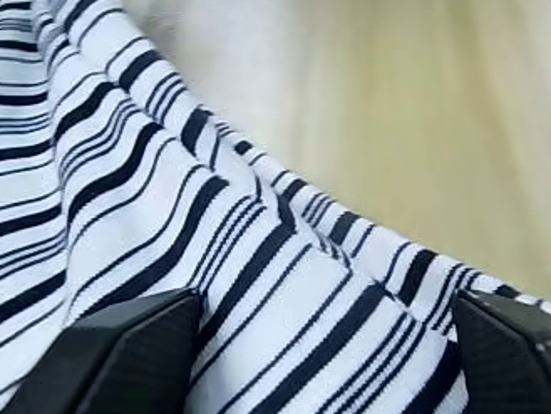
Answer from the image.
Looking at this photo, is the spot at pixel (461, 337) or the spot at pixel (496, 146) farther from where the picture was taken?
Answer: The spot at pixel (496, 146)
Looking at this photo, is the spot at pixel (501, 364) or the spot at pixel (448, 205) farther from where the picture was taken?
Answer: The spot at pixel (448, 205)
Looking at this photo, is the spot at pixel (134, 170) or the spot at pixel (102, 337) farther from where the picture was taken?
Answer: The spot at pixel (134, 170)
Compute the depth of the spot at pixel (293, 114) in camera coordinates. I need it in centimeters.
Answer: About 14.7 cm
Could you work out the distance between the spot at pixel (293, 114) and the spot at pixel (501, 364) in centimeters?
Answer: About 9.8 cm
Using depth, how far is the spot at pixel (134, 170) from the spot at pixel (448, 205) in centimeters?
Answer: About 7.6 cm
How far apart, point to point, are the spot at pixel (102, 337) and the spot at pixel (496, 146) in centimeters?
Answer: About 10.9 cm
